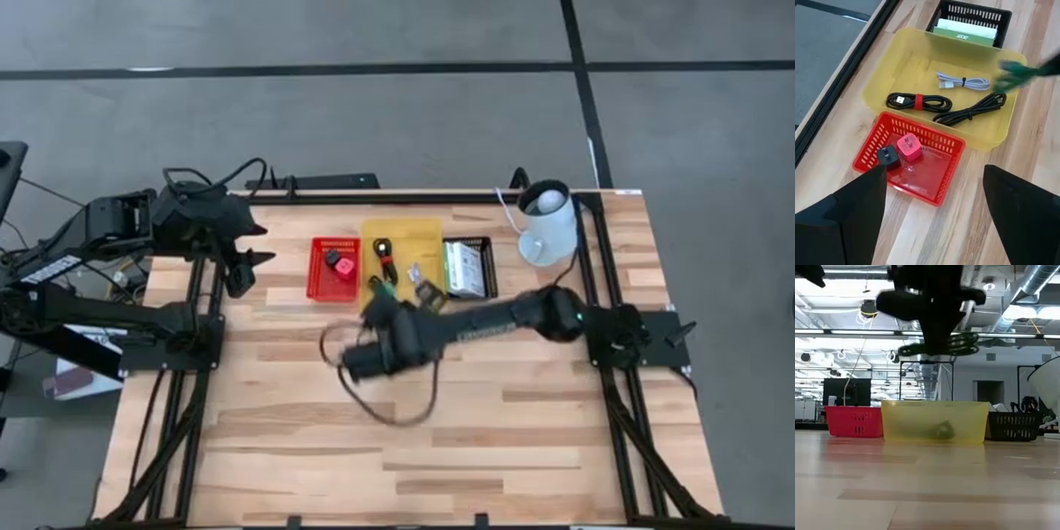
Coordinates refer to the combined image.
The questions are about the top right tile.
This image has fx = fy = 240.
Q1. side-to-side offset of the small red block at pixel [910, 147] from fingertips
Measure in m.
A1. left: 0.020 m

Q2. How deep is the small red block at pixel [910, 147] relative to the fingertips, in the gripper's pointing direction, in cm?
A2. about 27.4 cm

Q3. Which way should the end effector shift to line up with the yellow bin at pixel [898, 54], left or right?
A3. left

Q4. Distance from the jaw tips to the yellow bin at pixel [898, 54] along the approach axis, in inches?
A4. about 17.1 in

